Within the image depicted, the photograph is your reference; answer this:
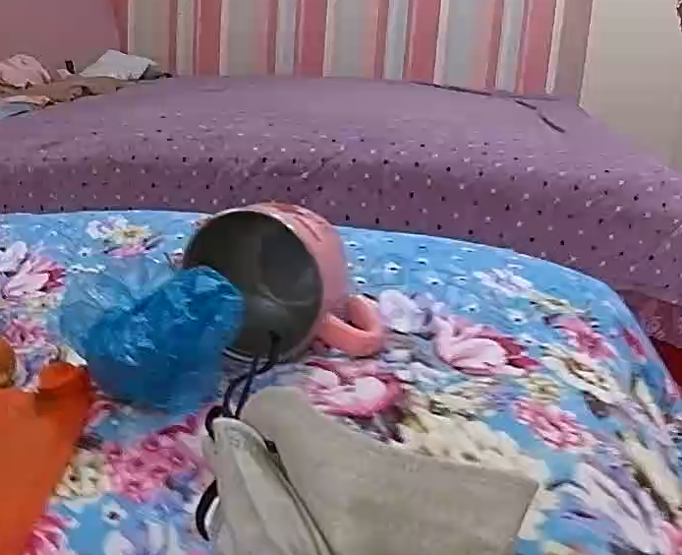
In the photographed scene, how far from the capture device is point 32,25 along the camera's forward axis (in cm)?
224.9

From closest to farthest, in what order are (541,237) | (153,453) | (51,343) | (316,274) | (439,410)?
(153,453) → (439,410) → (316,274) → (51,343) → (541,237)

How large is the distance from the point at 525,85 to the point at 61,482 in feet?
9.45

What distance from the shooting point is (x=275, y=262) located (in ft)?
0.99

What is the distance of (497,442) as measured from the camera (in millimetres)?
235

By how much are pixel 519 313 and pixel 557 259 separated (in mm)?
671

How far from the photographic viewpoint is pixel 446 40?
8.931ft

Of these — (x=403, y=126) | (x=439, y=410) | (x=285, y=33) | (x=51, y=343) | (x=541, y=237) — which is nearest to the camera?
(x=439, y=410)

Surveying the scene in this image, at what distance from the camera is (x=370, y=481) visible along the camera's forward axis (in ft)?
0.39

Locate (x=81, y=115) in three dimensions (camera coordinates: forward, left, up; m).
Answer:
(1.476, 0.679, 0.460)

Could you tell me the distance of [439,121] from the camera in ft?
4.14

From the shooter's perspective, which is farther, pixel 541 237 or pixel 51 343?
pixel 541 237

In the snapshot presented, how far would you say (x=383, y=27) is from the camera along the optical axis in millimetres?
2754

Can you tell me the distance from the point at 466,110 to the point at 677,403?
128.8 cm

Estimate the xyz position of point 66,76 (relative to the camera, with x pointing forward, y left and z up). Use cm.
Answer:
(243.5, 121.2, 96.3)

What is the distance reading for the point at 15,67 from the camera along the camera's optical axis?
6.637ft

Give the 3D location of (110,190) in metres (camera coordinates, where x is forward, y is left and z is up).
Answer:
(1.053, 0.417, 0.175)

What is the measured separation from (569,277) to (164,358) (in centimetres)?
28.9

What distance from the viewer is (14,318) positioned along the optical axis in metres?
0.35

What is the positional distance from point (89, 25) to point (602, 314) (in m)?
3.02

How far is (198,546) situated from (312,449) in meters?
0.09

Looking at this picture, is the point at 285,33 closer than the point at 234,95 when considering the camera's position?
No

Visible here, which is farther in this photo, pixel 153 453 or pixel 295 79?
pixel 295 79
